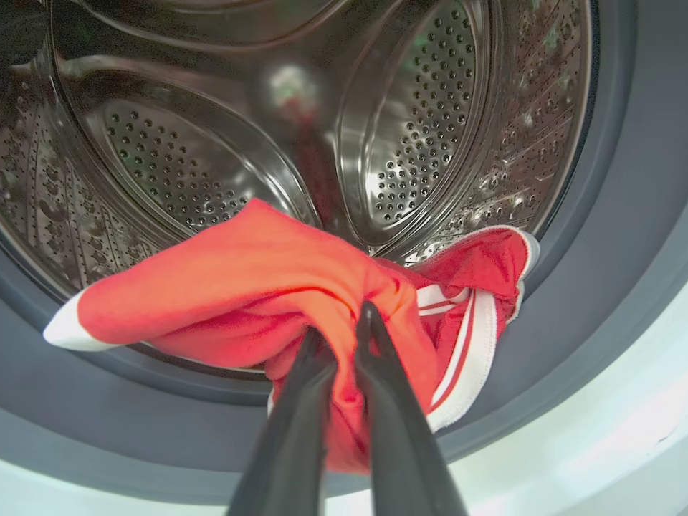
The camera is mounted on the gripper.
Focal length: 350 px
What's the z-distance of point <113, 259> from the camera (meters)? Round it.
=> Its depth is about 0.39 m.
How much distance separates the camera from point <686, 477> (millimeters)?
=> Maybe 196 mm.
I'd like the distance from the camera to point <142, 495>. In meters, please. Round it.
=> It's roughly 0.17 m from the lens.
